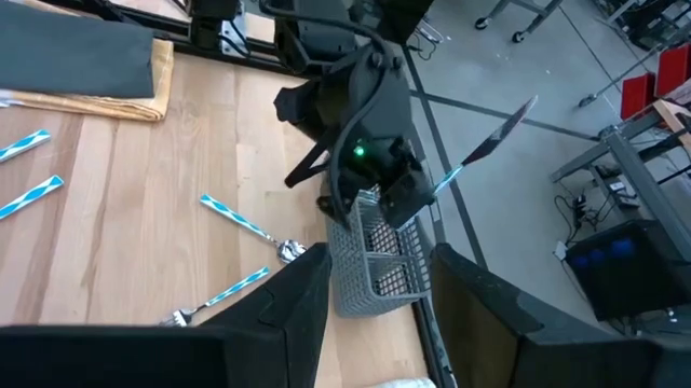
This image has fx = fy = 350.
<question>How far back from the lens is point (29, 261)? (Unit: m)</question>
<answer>About 0.430 meters</answer>
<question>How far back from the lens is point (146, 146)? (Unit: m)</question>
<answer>About 0.570 meters</answer>
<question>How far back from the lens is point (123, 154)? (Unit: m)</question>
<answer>About 0.548 meters</answer>
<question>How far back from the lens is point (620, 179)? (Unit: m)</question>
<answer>About 2.462 meters</answer>
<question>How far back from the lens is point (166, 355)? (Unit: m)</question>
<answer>About 0.034 meters</answer>
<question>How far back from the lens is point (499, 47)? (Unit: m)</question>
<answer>About 3.527 meters</answer>
